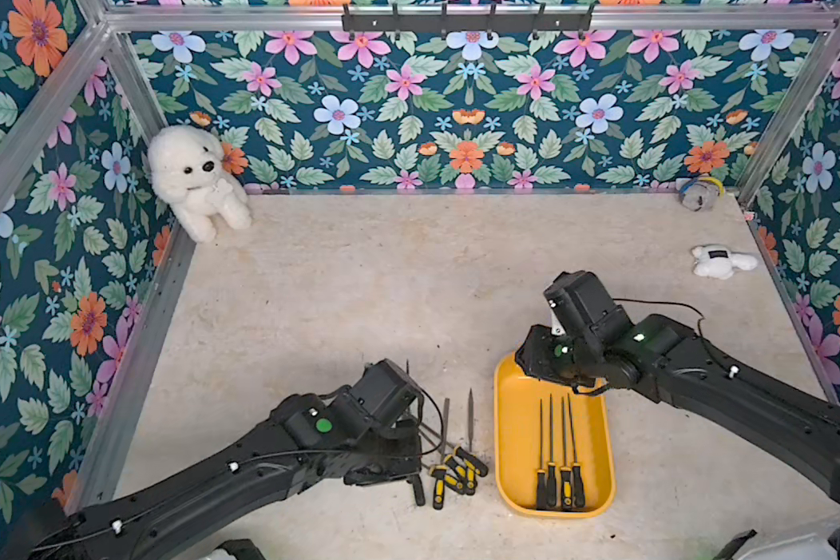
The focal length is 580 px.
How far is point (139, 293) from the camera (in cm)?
110.4
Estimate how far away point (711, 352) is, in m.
0.569
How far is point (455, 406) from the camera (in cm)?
93.2
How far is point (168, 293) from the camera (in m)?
1.102
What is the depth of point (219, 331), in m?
1.029
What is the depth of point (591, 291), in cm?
65.8
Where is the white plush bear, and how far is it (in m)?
(201, 195), 1.088 m
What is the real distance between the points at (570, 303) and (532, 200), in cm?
58.8
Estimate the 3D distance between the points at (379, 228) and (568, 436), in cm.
53.3
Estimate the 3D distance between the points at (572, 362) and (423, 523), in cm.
33.0
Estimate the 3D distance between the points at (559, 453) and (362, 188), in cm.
67.5
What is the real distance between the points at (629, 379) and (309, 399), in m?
0.327
